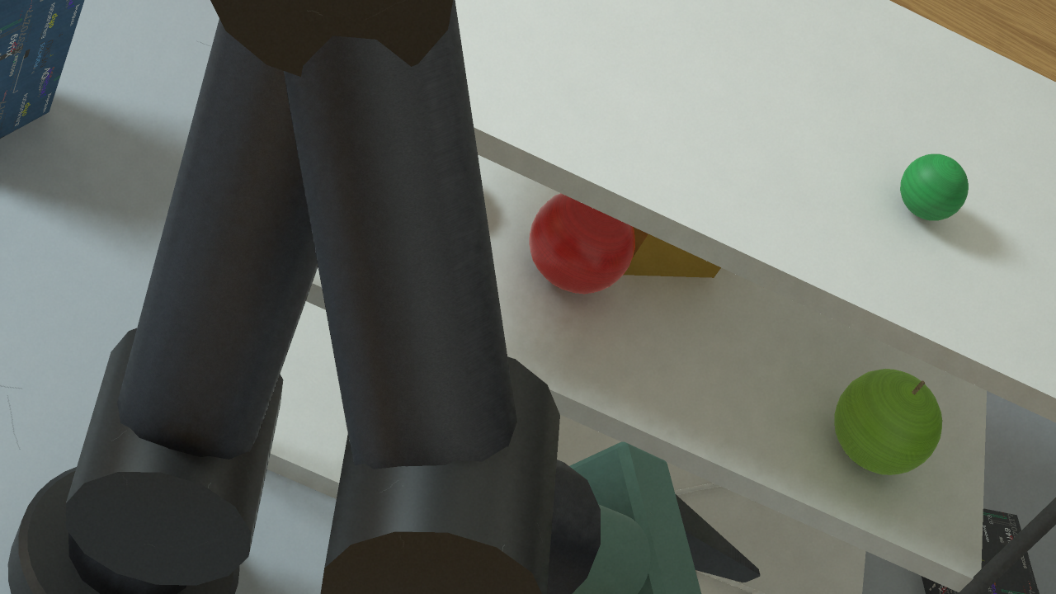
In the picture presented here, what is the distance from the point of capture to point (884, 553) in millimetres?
1103

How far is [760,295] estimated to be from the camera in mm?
1189

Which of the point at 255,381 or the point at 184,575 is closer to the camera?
the point at 255,381

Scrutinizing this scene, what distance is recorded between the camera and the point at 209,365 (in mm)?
881

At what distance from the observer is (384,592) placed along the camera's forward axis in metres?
0.785

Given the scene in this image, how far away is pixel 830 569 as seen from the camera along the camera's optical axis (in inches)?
50.05

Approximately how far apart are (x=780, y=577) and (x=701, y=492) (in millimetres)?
75

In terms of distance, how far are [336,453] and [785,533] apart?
312mm

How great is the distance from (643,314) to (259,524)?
25.7 centimetres

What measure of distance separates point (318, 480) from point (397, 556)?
1.308 ft

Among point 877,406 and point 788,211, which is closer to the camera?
point 788,211

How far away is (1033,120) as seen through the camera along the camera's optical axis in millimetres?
1161

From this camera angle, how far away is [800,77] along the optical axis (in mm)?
1093

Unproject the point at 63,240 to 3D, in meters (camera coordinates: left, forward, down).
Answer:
(0.292, 1.211, -0.035)

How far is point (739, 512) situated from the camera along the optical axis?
127.2 centimetres

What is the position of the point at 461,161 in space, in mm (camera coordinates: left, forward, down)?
(26, 752, -53)

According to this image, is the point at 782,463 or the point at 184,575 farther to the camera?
the point at 782,463

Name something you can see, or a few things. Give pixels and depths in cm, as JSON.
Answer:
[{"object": "ball", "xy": [934, 186], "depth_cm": 102.6}]
